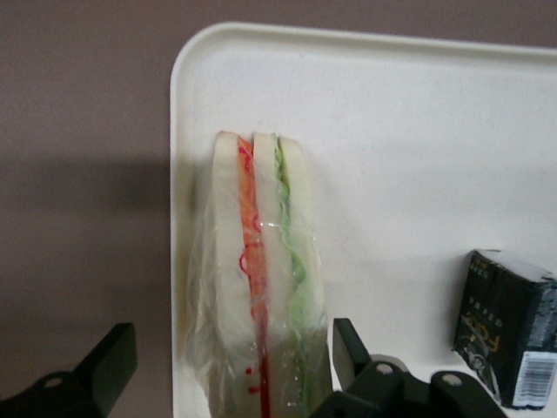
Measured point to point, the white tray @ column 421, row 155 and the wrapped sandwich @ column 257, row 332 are 15 cm apart.
